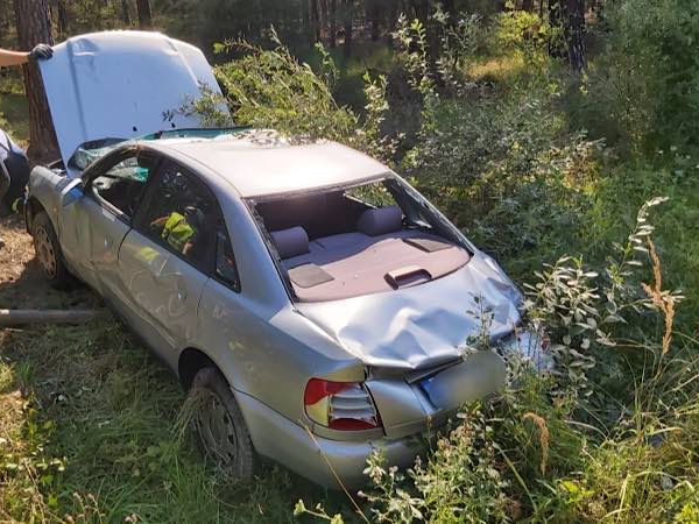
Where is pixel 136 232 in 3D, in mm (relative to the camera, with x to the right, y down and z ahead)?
(-1221, -171, 3515)

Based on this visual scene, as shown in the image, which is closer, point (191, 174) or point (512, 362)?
point (512, 362)

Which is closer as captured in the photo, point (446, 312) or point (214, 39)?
point (446, 312)

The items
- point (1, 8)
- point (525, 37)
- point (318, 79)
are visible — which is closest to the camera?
point (318, 79)

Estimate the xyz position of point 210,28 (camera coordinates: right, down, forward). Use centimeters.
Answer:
(-327, -548, 1447)

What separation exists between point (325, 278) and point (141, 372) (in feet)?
4.98

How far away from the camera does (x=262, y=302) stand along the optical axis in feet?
8.93

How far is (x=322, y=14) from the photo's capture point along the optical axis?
22.2 meters

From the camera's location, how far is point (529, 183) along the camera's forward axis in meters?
4.85

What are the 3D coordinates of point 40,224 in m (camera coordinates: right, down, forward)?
(-2.49, -0.31, 4.88)

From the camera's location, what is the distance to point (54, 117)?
16.5 feet

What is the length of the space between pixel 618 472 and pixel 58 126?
4699mm

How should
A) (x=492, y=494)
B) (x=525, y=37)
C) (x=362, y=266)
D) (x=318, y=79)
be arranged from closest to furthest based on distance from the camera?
(x=492, y=494), (x=362, y=266), (x=318, y=79), (x=525, y=37)

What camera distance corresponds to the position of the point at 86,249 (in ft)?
13.4

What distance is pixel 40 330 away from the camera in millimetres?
4303

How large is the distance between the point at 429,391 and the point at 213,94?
12.8ft

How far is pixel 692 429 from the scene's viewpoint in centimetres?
259

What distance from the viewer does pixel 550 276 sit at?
2756 millimetres

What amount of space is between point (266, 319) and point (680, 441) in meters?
1.75

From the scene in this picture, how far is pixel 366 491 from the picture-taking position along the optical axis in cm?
268

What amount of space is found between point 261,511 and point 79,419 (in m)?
1.34

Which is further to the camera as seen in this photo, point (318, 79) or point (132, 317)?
point (318, 79)

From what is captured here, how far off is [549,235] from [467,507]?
2464 millimetres
